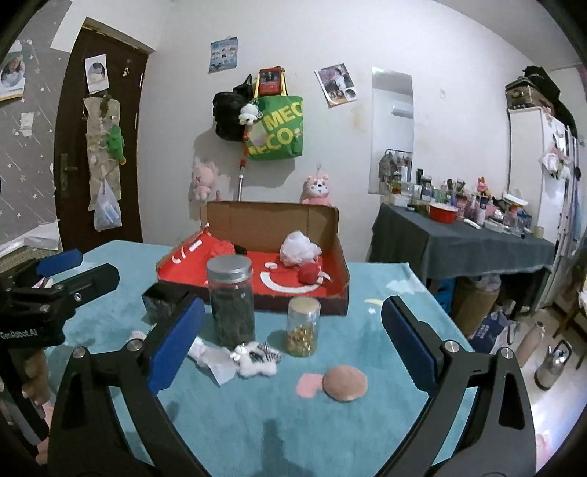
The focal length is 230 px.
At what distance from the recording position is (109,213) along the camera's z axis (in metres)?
1.064

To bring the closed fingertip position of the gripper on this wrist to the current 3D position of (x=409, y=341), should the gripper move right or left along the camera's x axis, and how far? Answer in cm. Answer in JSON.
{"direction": "right", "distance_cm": 4.7}

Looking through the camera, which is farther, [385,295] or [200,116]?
[200,116]

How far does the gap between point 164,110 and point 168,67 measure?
1.253ft

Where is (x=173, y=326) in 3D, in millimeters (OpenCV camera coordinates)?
(-48, 38, 78)

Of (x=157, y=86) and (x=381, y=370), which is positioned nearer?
(x=381, y=370)

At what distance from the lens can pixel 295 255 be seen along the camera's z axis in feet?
1.701

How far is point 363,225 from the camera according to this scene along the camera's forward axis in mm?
1443

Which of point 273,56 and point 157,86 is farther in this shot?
point 157,86

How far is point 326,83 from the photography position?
1193 millimetres

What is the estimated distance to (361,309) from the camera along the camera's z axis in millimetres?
382

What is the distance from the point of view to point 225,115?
3.664 feet

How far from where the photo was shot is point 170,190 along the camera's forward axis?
4.884 ft

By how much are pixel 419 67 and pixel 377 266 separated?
150.0 centimetres

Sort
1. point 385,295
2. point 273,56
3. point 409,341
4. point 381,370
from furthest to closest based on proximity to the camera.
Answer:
point 273,56 → point 385,295 → point 381,370 → point 409,341

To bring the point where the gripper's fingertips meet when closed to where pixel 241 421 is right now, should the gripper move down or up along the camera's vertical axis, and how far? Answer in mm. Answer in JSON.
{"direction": "down", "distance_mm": 160}

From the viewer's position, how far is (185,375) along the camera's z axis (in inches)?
8.68

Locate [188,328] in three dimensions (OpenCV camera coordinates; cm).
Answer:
(-4.7, 4.3, 8.9)

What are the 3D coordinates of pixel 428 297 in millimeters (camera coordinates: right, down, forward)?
(287, 133, 401)

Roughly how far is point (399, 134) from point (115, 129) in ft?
6.186

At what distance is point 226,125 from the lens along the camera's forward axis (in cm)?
116.4

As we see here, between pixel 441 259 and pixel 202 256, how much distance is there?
853mm

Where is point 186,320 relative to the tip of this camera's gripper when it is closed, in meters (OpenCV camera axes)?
(-0.048, 0.002, -0.041)

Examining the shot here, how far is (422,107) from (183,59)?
1.752 meters

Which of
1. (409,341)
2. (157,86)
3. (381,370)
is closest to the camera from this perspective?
(409,341)

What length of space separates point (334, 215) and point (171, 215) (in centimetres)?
142.0

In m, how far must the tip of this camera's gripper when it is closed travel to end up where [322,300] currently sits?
0.234
